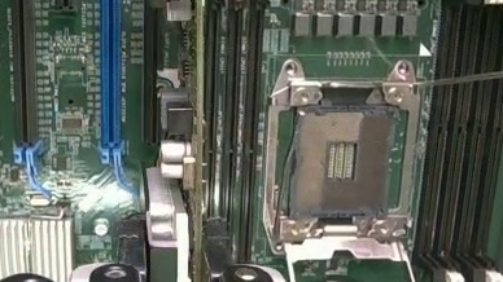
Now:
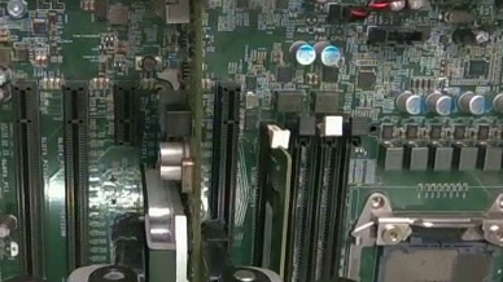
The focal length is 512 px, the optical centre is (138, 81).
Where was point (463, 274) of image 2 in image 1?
[369, 135]
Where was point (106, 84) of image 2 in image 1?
out of view
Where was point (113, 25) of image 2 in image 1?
out of view
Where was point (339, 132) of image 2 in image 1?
out of view
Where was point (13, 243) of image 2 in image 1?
out of view
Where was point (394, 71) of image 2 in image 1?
out of view
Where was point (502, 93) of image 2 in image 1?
out of view
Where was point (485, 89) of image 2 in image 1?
out of view
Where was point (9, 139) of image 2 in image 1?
out of view
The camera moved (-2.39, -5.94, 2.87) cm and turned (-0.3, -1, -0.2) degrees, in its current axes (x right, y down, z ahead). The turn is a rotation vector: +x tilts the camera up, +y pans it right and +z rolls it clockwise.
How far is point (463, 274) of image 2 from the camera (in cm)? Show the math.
Match in image 1: (369, 135)
Lens distortion: small
With the camera's turn undone = (369, 135) rotated by (0.3, 1, 0.2) degrees = (380, 134)
Disparity in y = 134 - 274 = -140 px
Pixels from centre = 134 - 81 = 53 px
Depth = (focal length * move down - pixels from centre * move ahead) / disparity = (512 * (-5.94) - 53 * 2.87) / (-140) = (-3041.28 - 152.11) / (-140) = -3193.39 / (-140) = 22.8 cm
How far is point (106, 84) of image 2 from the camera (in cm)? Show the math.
Match in image 1: out of view, so can't triangulate
Depth by eye ≈ 20.8 cm
